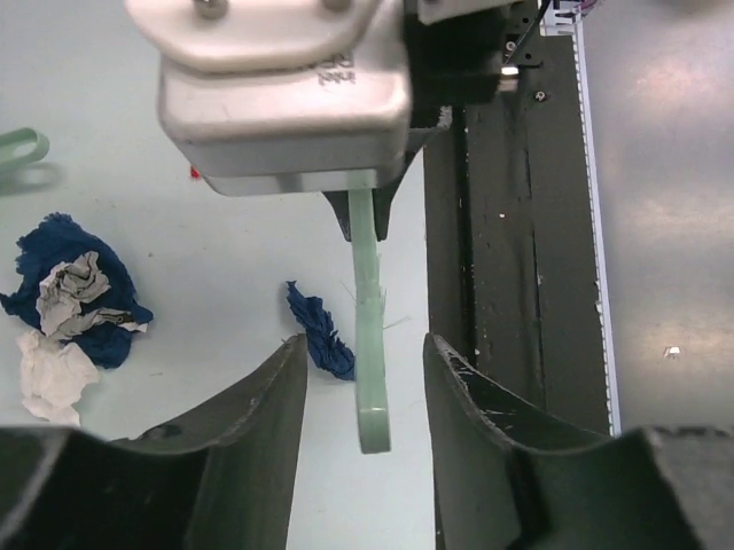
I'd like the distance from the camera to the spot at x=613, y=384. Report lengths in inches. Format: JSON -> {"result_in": 15.9}
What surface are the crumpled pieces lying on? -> A smooth, pale tabletop
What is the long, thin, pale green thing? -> It is a pale green strip-like object held upright by a robot gripper.
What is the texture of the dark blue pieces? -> Crumpled and wrinkled
